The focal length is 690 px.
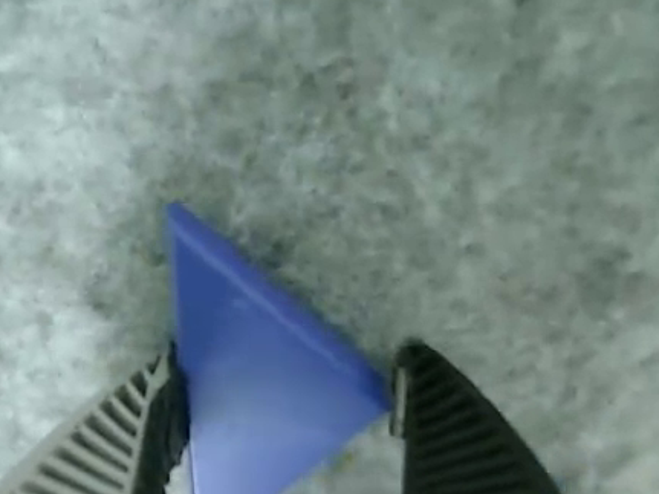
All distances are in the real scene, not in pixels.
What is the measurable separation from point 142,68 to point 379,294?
51mm

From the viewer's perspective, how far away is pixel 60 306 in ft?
0.355

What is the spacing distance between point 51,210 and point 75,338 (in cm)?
2.2

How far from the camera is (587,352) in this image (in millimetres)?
125

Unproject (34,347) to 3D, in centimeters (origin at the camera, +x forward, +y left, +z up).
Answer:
(11.0, 4.9, -1.7)

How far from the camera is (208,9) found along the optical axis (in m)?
0.095

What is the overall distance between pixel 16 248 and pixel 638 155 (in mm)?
96

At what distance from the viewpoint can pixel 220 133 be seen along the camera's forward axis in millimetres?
101

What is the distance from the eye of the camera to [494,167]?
109 mm

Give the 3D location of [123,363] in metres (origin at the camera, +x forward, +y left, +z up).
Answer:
(0.114, 0.035, -0.020)

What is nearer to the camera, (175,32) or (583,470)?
(175,32)

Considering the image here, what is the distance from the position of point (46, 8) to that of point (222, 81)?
2.5 cm

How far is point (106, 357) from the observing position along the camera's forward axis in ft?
0.370

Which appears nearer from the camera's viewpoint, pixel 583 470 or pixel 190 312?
pixel 190 312

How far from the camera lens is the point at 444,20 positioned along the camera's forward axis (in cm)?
10.0

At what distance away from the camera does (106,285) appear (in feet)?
0.353

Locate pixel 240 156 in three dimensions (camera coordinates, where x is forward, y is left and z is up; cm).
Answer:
(10.3, 1.3, 1.3)

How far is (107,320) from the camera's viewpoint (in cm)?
11.0

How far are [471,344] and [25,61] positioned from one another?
8.3 cm

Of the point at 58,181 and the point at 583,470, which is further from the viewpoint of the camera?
the point at 583,470
